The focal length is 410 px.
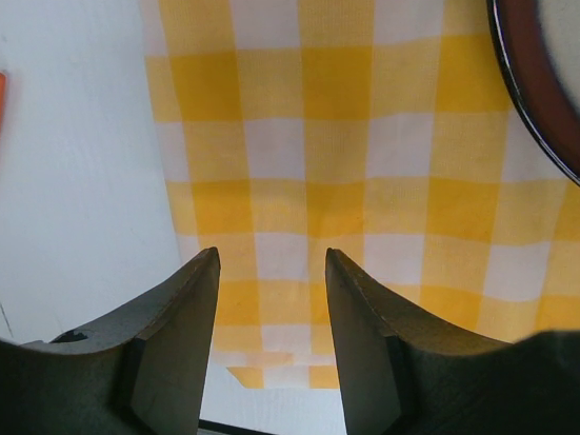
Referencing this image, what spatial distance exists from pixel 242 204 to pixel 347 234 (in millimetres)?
47

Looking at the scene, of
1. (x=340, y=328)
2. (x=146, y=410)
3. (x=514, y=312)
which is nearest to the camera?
(x=146, y=410)

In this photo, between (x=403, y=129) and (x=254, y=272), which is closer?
(x=403, y=129)

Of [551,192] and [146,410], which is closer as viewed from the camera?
[146,410]

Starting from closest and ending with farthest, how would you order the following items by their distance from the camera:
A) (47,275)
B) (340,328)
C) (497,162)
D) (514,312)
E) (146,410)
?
1. (146,410)
2. (340,328)
3. (497,162)
4. (514,312)
5. (47,275)

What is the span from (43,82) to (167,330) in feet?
0.492

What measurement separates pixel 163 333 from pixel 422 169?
11.9 centimetres

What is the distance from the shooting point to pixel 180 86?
15.8cm

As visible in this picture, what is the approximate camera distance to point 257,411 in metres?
0.248

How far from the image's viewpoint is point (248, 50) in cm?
14.9

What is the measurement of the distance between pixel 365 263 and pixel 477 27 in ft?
0.326

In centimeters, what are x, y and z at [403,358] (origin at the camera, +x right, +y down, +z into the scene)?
(1.7, 2.1, 6.2)

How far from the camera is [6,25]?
0.166m

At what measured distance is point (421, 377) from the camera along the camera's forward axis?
0.054 meters

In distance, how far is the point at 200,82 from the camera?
157mm

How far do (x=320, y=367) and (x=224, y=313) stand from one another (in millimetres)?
59

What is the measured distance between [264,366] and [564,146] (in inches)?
6.71

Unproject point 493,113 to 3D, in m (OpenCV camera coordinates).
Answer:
(0.071, -0.037, 0.146)

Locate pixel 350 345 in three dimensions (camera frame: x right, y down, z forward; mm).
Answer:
(15, 32, 104)

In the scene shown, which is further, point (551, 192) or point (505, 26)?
point (551, 192)

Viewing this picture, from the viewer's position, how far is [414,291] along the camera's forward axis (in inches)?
7.27

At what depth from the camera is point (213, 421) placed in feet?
0.858

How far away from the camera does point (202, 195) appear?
17.8 cm
